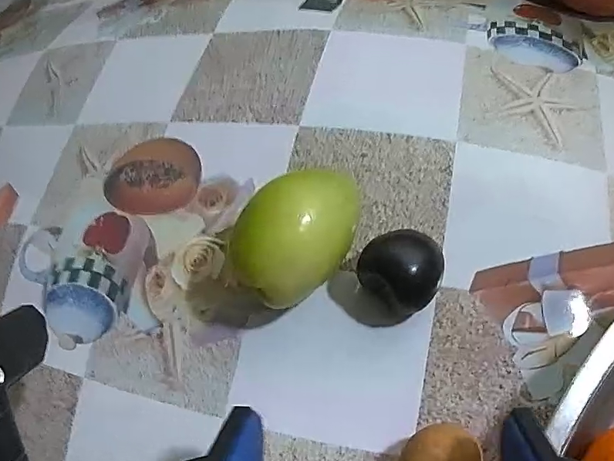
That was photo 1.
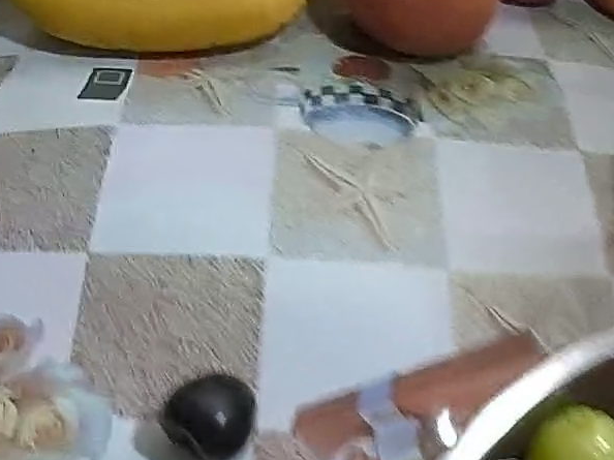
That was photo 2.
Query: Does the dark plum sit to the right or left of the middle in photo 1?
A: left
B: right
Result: B
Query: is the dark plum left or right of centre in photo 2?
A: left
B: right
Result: A
